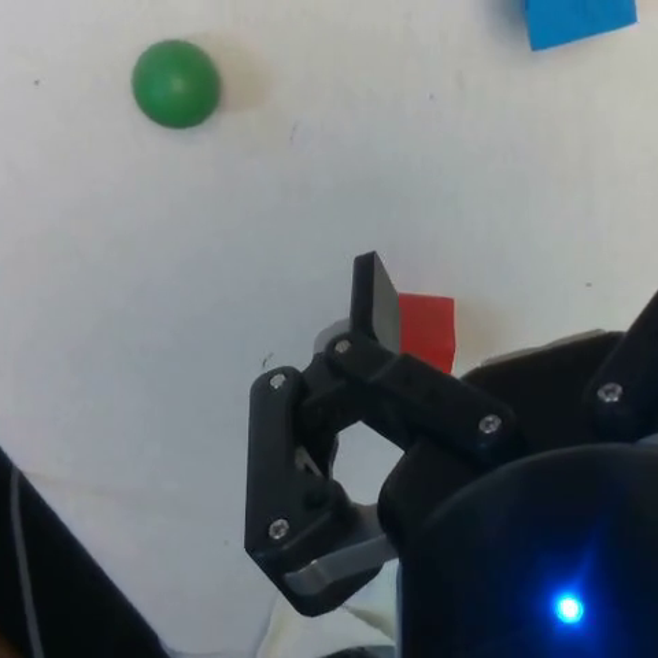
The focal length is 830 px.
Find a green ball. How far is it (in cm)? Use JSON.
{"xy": [176, 82], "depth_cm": 41.3}
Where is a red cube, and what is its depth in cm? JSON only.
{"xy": [428, 331], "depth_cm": 51.4}
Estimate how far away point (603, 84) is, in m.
0.451
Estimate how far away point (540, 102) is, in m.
0.457
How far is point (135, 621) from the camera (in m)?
0.794
